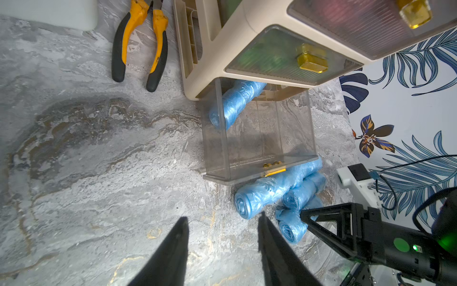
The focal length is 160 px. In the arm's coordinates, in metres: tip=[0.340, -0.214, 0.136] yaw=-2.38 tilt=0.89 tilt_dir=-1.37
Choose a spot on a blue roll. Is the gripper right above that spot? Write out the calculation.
Blue roll: pixel (246, 89)
Where the gripper would land: (169, 202)
Error right in the picture ≈ 0.079 m
Error up in the picture ≈ 0.140 m
Picture right, in the arm's axes = (cos(yaw), sin(yaw)) = (cos(-2.38), sin(-2.38)) = (-0.724, -0.690)
Picture up, in the arm's axes = (-sin(yaw), cos(yaw)) = (0.690, -0.724)
Move = error right * picture right + error up * picture up = 0.079 * (-0.724, -0.690) + 0.140 * (0.690, -0.724) = (0.039, -0.156) m
New position = tip + move = (0.340, -0.214) + (0.039, -0.156) = (0.379, -0.370) m
Length of the move = sqrt(0.039^2 + (-0.156)^2) = 0.161 m
Lined up (within 0.02 m)? 0.161 >= 0.02, so no
